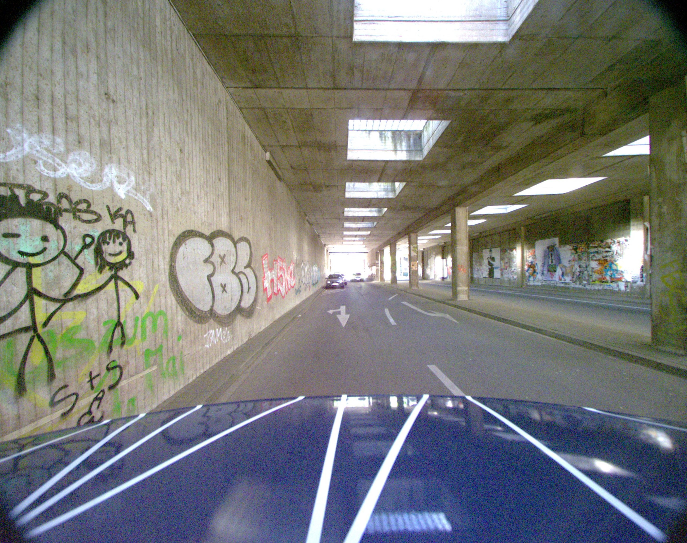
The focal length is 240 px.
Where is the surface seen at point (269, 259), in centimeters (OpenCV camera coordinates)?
(-221, -42, 713)

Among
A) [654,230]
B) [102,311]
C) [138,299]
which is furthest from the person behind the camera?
[654,230]

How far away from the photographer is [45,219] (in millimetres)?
1735

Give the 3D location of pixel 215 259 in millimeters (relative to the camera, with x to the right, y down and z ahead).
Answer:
(-2170, -246, 4060)

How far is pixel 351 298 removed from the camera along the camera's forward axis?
1462 cm

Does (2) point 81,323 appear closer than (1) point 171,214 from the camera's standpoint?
Yes

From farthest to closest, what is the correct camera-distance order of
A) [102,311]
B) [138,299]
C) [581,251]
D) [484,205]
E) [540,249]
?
[540,249] → [581,251] → [484,205] → [138,299] → [102,311]

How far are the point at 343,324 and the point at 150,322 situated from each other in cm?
558

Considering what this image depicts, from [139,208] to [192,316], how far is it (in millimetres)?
1525

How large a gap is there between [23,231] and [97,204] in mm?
600

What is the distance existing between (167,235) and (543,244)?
20176 mm

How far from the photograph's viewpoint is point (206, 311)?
375 centimetres

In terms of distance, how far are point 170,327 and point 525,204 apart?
1552 centimetres

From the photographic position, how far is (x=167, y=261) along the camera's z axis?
2.93m

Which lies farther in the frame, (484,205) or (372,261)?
(372,261)

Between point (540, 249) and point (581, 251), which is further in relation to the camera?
point (540, 249)

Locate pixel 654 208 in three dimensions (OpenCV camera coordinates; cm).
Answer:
(486, -104, 379)

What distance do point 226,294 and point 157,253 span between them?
173 cm

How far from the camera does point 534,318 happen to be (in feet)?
23.4

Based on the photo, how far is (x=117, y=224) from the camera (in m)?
2.32

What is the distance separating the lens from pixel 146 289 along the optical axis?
2.63m

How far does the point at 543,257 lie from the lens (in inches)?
632

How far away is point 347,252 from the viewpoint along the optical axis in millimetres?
45106
